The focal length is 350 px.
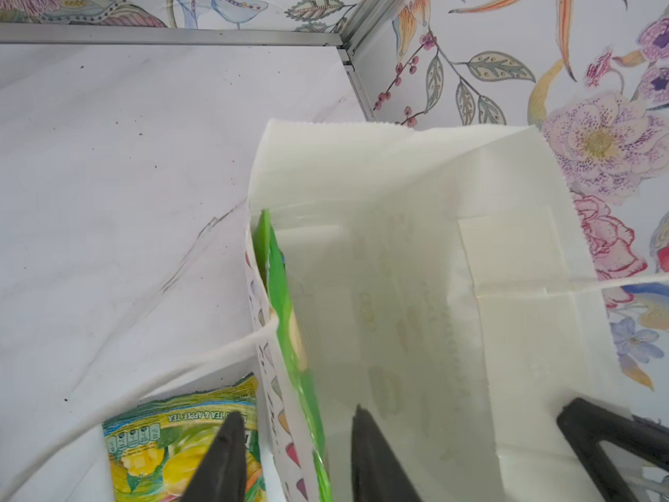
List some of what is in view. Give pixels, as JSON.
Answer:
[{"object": "green chips bag", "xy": [291, 338]}]

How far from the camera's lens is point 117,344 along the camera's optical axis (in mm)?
308

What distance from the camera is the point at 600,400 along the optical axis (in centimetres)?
16.9

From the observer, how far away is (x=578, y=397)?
0.569 ft

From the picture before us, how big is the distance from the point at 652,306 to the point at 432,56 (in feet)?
1.318

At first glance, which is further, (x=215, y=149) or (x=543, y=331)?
(x=215, y=149)

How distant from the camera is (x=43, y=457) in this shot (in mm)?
260

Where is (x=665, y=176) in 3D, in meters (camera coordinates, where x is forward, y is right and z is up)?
(0.391, 0.332, 0.072)

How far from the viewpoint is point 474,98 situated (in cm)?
50.7

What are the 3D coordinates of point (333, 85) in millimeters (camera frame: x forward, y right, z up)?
(533, -4, 238)

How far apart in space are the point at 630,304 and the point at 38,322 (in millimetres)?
611

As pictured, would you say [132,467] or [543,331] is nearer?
[543,331]

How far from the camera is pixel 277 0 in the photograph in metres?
0.486

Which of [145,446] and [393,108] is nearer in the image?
[145,446]

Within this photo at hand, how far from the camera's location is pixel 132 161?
34.8 centimetres

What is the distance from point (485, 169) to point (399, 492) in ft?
0.475

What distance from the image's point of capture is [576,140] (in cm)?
43.5

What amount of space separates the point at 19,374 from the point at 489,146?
14.46 inches
